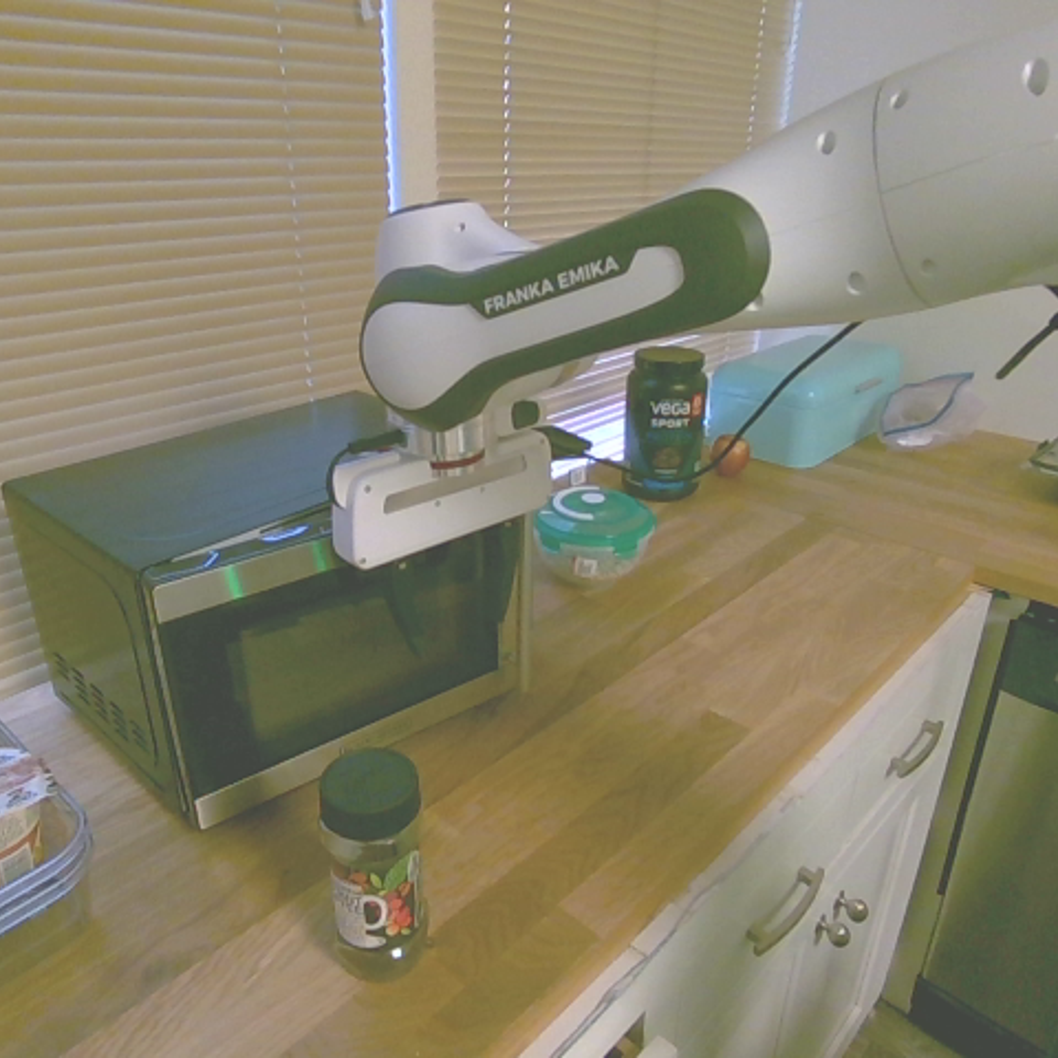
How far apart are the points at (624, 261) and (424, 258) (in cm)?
21.2
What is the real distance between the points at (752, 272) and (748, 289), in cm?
0.9
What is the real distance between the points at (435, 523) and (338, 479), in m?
0.090
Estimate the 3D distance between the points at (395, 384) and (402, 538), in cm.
18.0
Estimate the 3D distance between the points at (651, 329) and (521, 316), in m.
0.072
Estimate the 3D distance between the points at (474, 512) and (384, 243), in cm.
21.9
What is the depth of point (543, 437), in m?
0.729
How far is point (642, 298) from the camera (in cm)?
43.4
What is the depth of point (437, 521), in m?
0.694
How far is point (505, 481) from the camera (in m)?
0.727
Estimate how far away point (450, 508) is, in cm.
69.9
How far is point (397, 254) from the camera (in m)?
0.611
